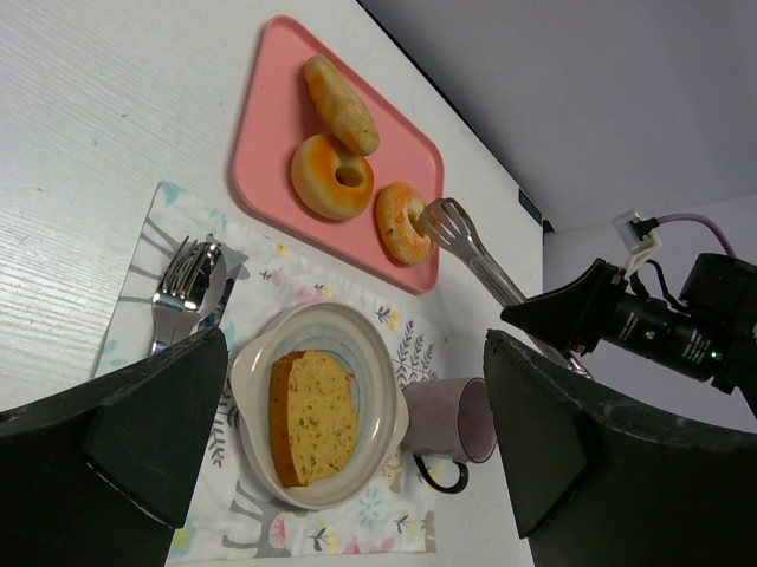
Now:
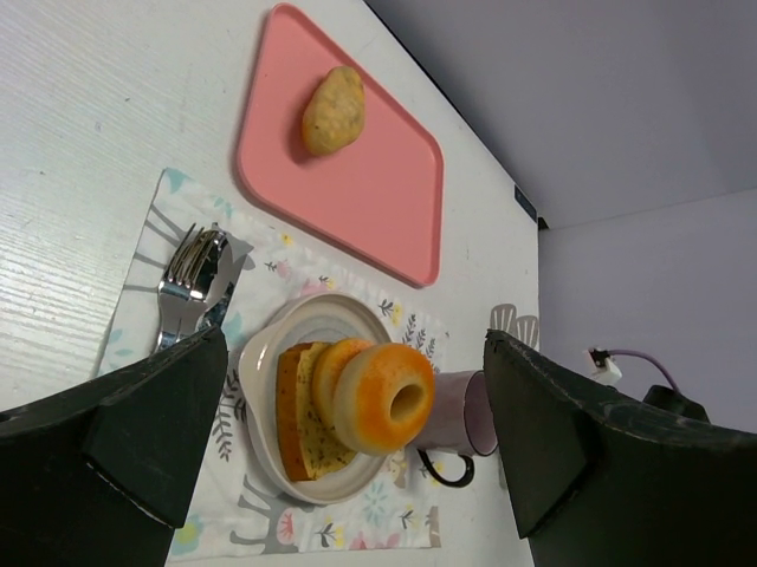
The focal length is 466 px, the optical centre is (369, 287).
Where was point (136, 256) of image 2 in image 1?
[131, 269]
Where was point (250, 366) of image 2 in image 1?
[243, 375]
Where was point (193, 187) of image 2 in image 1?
[188, 199]
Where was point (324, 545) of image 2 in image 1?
[317, 549]
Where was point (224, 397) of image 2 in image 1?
[220, 402]
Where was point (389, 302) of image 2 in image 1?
[386, 309]
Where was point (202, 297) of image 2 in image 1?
[196, 307]
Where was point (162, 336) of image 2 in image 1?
[156, 345]
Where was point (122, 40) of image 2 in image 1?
[119, 57]
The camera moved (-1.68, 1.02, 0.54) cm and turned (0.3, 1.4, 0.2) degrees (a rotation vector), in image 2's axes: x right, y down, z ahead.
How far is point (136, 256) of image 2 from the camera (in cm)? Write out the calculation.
In image 1: (131, 269)
Lens distortion: small
Corrected for the turn = (131, 269) rotated by (-0.3, -1.4, -0.2) degrees = (116, 272)
Parallax in x = 116 - 136 = -20 px
Pixels from centre = 116 - 369 = -253 px
Depth = (focal length * move right - pixels from centre * move ahead) / parallax = (466 * (-1.68) - (-253) * 0.54) / (-20) = (-782.88 - (-136.62)) / (-20) = -646.26 / (-20) = 32.3 cm
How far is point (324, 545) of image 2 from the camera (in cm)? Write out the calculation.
In image 1: (317, 549)
Lens distortion: small
Corrected for the turn = (317, 549) rotated by (-0.3, -1.4, -0.2) degrees = (306, 553)
Parallax in x = 306 - 324 = -18 px
Pixels from centre = 306 - 369 = -63 px
Depth = (focal length * move right - pixels from centre * move ahead) / parallax = (466 * (-1.68) - (-63) * 0.54) / (-18) = (-782.88 - (-34.02)) / (-18) = -748.86 / (-18) = 41.6 cm
